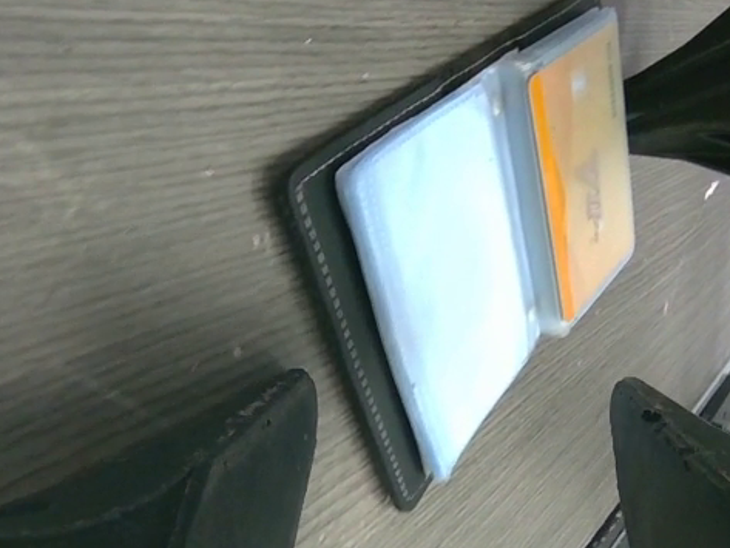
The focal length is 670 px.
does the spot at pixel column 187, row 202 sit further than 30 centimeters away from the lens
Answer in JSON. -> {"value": false}
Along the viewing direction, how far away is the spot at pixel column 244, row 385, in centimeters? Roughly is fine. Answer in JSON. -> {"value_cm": 14}
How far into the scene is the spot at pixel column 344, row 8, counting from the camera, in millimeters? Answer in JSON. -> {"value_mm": 148}
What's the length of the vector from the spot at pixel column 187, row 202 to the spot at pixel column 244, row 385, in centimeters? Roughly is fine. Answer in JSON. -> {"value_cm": 4}
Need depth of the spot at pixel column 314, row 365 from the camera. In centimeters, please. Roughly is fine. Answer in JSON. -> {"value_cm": 16}
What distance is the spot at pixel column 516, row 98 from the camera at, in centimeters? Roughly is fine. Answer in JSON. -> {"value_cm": 18}
